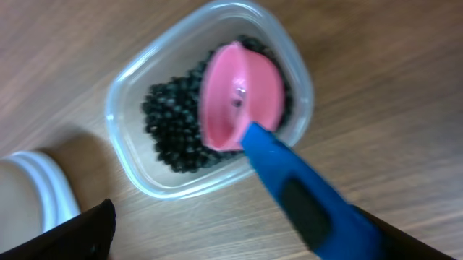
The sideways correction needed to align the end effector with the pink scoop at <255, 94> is 18 mm right.
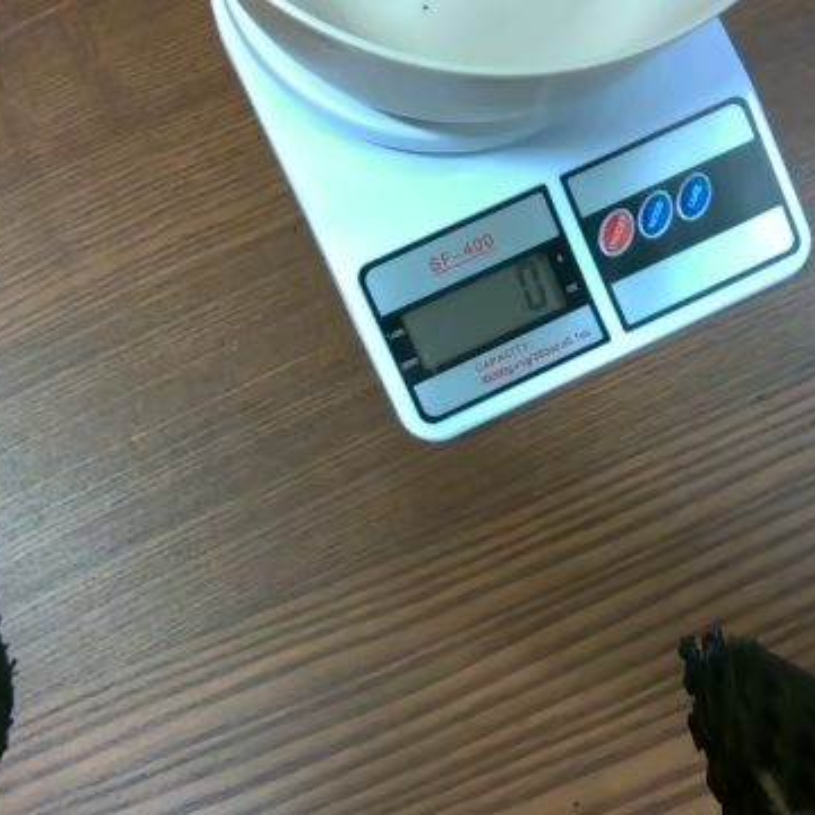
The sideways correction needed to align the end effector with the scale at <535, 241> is 54 mm right.
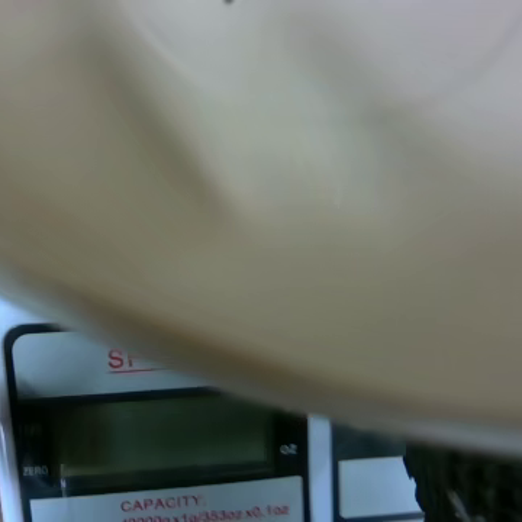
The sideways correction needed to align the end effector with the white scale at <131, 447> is 15 mm left.
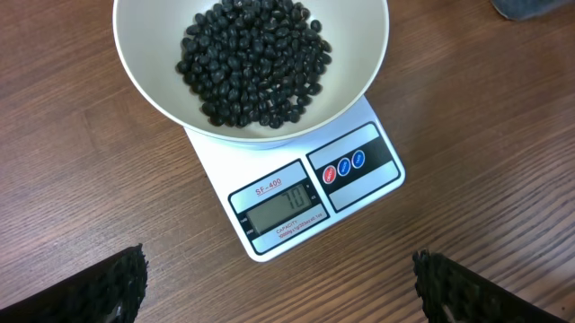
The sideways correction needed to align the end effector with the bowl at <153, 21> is 95 mm left.
